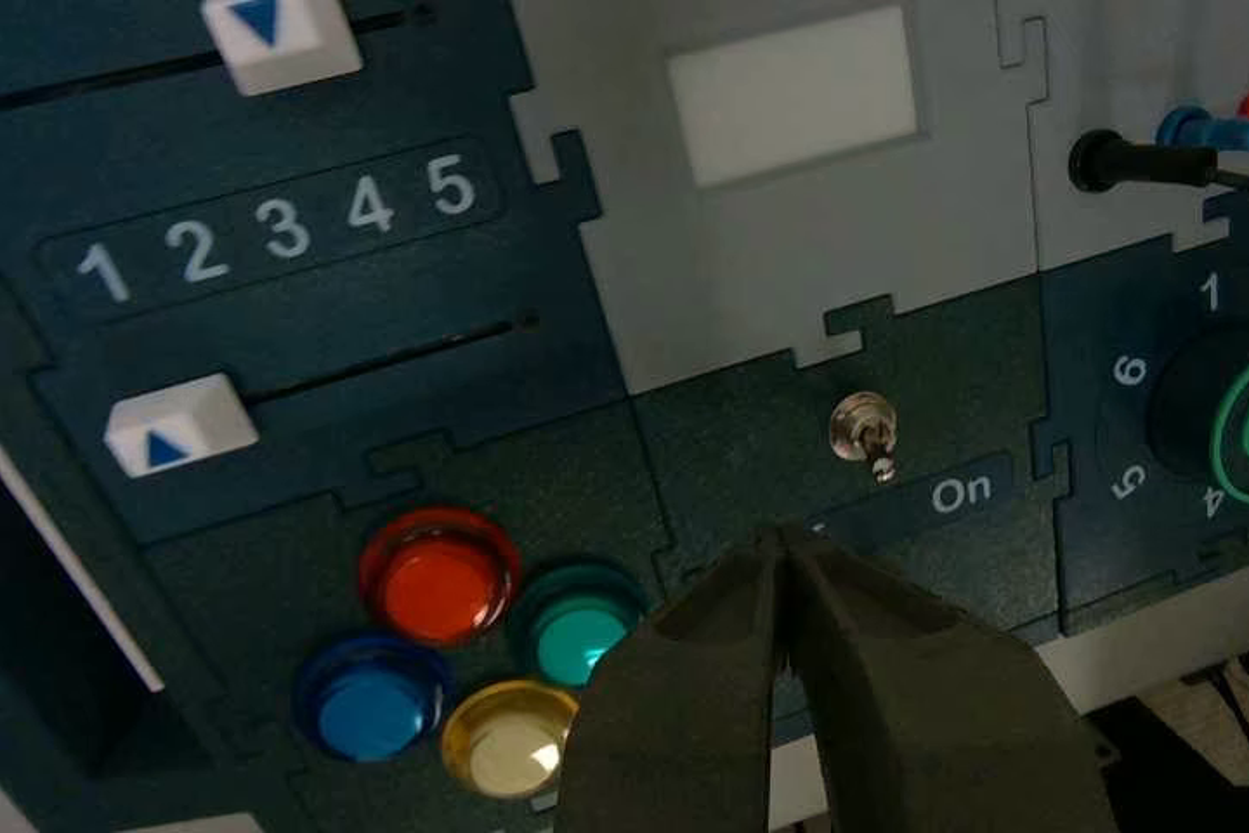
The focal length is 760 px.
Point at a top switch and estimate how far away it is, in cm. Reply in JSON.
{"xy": [861, 429], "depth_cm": 17.3}
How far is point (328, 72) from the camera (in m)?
0.121
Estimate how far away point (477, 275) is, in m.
0.145
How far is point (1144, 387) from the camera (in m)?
0.196
